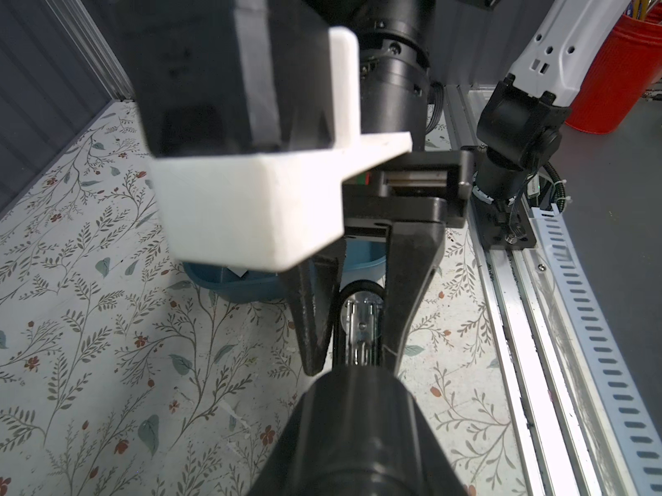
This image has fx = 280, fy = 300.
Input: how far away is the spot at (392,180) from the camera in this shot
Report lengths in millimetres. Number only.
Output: 119
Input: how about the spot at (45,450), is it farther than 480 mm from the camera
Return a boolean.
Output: False
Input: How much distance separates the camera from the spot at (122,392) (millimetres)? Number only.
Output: 310
